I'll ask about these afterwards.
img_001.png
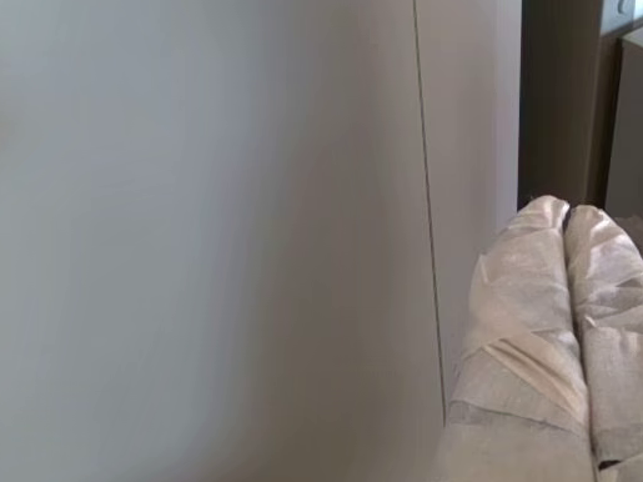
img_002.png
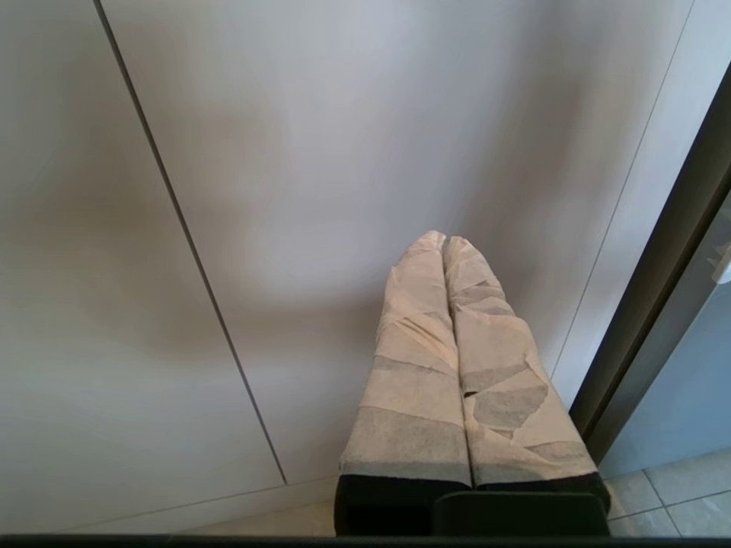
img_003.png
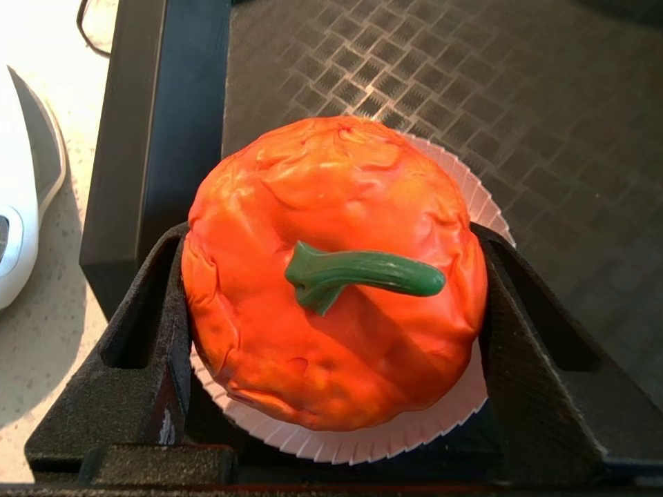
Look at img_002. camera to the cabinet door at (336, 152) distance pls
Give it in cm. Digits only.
42.2
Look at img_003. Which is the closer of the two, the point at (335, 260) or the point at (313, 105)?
point at (335, 260)
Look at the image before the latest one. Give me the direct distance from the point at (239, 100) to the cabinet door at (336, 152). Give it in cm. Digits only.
8.7
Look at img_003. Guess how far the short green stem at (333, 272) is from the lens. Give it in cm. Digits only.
7.3
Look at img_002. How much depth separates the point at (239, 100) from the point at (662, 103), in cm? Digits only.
7.6
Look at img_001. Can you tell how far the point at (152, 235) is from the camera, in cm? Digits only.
33.7
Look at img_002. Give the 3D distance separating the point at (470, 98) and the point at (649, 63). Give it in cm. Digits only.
16.5
